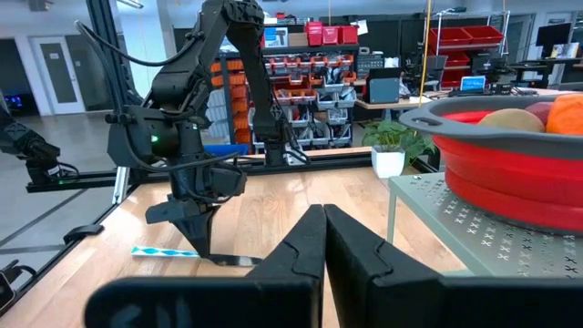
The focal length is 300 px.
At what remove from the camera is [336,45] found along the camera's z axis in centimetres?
229.7

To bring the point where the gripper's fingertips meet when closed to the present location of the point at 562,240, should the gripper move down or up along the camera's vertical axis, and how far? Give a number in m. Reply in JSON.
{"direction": "down", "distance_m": 0.034}

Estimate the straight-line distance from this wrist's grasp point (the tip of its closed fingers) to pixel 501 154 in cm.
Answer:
15.8

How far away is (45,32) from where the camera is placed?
14.025 ft

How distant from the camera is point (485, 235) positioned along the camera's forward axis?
21.7 cm

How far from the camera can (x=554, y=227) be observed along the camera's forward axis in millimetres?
208

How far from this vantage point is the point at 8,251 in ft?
6.636

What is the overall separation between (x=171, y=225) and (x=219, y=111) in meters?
2.442

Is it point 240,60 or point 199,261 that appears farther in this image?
point 240,60

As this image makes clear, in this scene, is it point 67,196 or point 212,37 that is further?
point 67,196

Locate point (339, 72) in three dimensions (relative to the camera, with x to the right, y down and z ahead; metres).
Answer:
(0.375, -0.750, 2.368)

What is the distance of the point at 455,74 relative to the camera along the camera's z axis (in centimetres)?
460.5

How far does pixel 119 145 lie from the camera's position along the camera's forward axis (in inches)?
14.06

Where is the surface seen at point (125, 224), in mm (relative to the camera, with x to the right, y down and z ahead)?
(-329, 115, 577)

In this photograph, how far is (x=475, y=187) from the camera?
0.237 metres

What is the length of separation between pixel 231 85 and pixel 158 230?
2.352 m

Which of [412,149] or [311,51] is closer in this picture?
[412,149]

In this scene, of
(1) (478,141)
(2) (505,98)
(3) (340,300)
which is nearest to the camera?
(3) (340,300)

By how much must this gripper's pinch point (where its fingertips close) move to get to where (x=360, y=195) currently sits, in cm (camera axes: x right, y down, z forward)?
(13.6, 4.6, 53.3)

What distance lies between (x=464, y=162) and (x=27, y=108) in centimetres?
595.9

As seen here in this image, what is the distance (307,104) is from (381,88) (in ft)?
1.980

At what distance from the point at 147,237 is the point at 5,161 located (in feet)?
17.109

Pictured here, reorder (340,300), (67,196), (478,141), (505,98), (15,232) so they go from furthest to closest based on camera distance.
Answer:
(67,196)
(15,232)
(505,98)
(478,141)
(340,300)

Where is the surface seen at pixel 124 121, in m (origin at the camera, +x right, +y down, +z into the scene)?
(-0.201, -0.053, 0.350)

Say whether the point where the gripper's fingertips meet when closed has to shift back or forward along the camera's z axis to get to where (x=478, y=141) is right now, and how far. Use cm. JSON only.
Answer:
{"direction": "forward", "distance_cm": 8.4}

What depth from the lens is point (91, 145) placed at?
142.46 inches

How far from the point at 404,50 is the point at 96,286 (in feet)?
16.806
